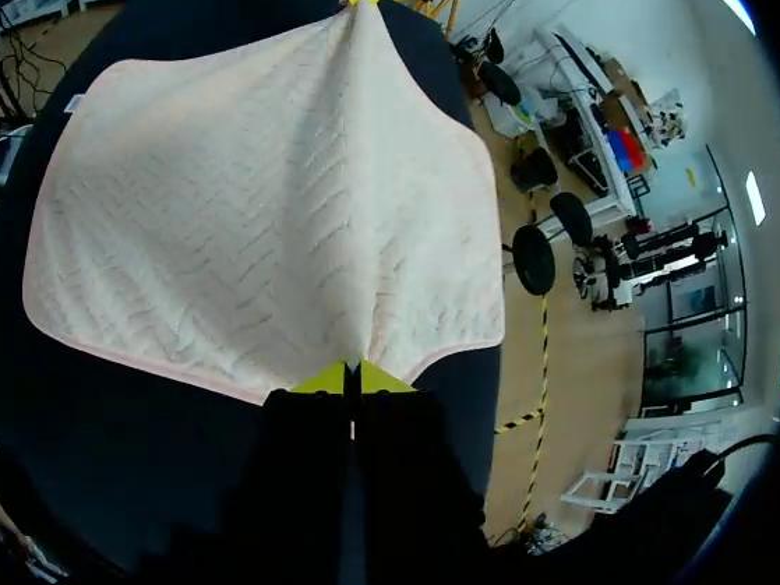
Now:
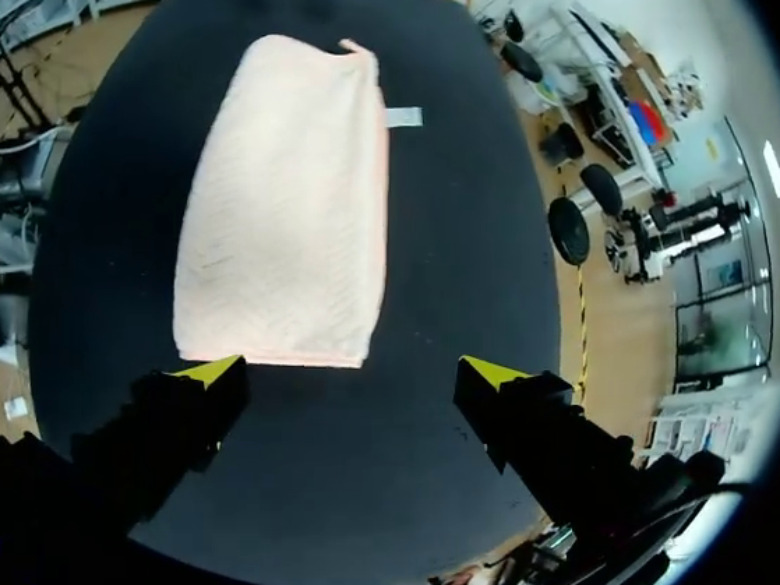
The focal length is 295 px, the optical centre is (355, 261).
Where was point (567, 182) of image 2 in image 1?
[537, 208]
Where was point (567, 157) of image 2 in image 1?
[540, 182]
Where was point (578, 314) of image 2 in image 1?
[539, 343]
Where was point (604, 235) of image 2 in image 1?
[573, 262]
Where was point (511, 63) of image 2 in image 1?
[488, 84]
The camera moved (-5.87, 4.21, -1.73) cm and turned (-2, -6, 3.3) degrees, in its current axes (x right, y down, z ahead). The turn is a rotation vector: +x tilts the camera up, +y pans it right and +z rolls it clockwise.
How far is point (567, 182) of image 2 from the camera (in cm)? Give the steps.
Match in image 1: (537, 208)
Lens distortion: too large to triangulate
Estimated depth ≈ 152.2 cm
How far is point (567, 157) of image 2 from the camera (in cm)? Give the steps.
Match in image 1: (540, 182)
Lens distortion: too large to triangulate
Estimated depth ≈ 134.7 cm
